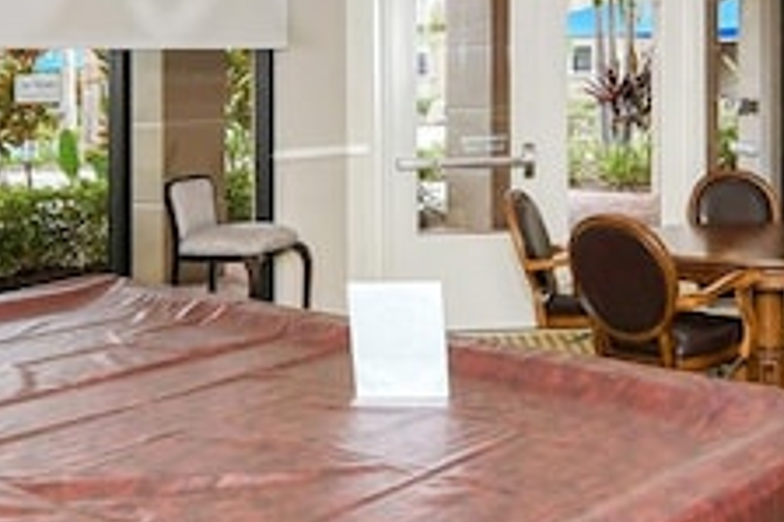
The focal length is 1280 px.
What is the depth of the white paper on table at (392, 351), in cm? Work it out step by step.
Edges: (398, 280), (398, 405)
True span: about 23.8 cm
Span in the image = 405 - 280 = 125 px
Depth = focal length * true span / span in the image = 1280 * 23.8 / 125 = 243.7 cm
